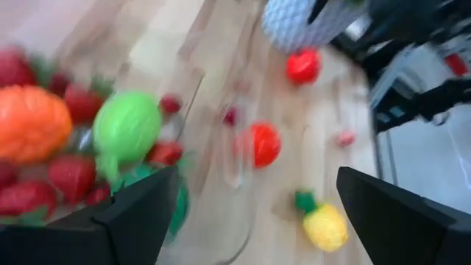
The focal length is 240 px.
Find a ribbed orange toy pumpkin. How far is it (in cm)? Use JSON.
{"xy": [34, 117], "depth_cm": 14.5}
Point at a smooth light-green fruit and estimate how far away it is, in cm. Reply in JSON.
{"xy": [128, 120], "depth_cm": 18.9}
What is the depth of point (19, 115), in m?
0.140
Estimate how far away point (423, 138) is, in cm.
282.1
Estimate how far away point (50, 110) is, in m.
0.154
